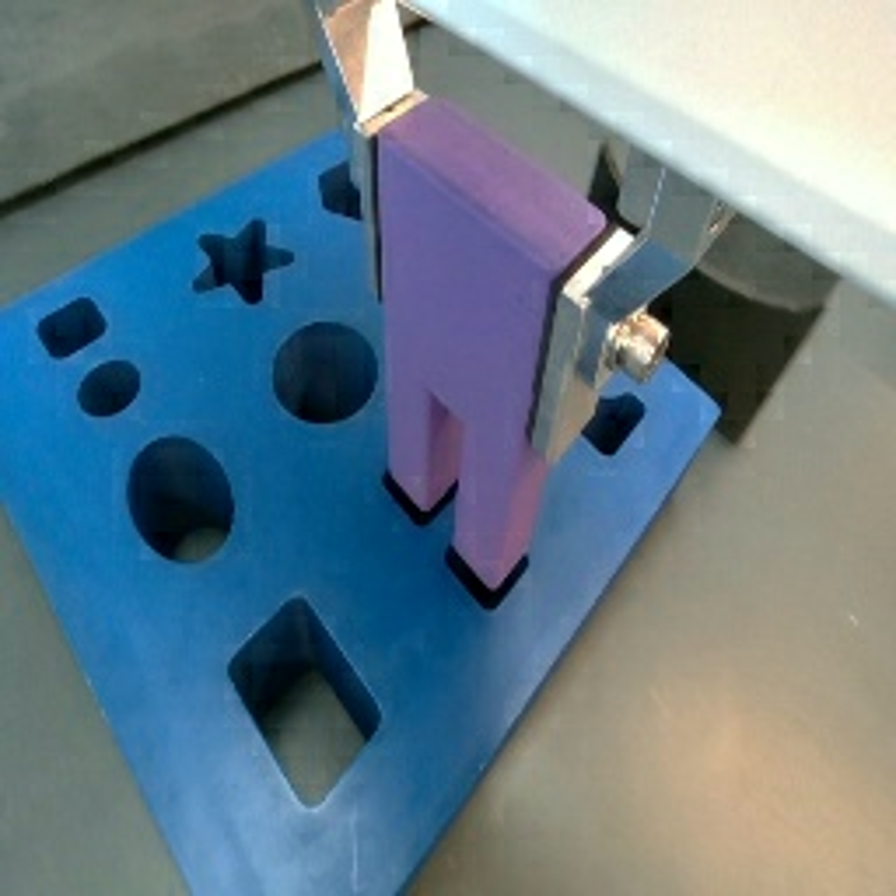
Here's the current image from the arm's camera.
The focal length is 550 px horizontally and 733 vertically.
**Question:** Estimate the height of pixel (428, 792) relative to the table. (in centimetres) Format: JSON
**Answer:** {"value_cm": 4.8}

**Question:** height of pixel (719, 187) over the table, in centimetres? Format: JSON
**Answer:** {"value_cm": 17.7}

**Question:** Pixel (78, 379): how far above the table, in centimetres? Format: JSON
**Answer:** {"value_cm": 4.8}

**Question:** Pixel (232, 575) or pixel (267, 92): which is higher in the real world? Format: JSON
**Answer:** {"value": "pixel (232, 575)"}

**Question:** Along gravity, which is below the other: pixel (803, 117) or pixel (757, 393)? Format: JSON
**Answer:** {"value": "pixel (757, 393)"}

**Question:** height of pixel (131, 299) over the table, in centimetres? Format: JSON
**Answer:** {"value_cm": 4.9}

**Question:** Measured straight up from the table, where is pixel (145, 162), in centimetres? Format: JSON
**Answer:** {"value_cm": 0.0}

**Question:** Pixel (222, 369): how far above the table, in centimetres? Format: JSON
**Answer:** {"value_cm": 4.9}

